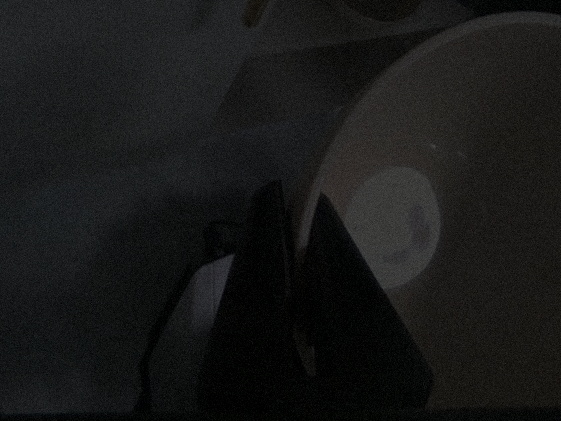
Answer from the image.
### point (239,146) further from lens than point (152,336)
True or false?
true

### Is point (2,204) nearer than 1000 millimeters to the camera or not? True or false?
true

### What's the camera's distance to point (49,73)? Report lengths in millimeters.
approx. 244 millimeters

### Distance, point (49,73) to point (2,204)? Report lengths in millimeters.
approx. 511 millimeters

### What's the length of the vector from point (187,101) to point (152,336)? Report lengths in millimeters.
approx. 332 millimeters

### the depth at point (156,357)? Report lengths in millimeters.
approx. 508 millimeters

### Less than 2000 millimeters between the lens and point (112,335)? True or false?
true

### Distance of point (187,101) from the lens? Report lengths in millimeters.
approx. 389 millimeters

